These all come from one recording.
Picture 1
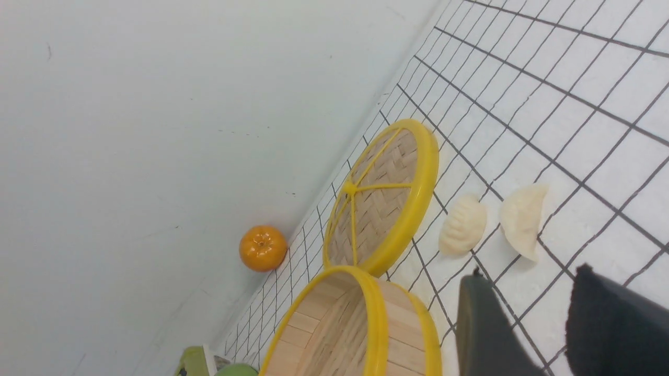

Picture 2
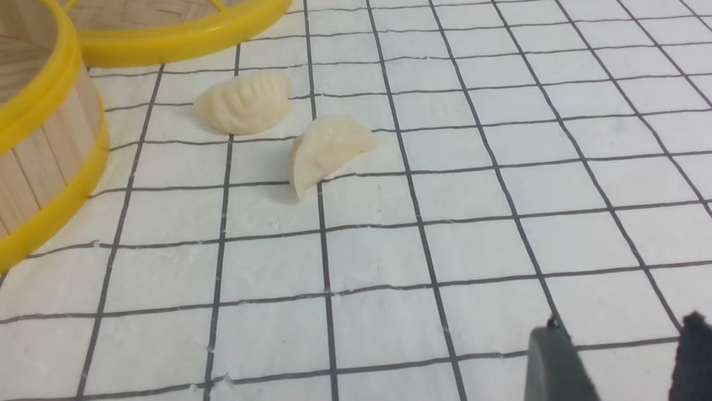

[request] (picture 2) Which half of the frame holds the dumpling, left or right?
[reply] Left
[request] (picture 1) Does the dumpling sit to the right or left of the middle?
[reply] Right
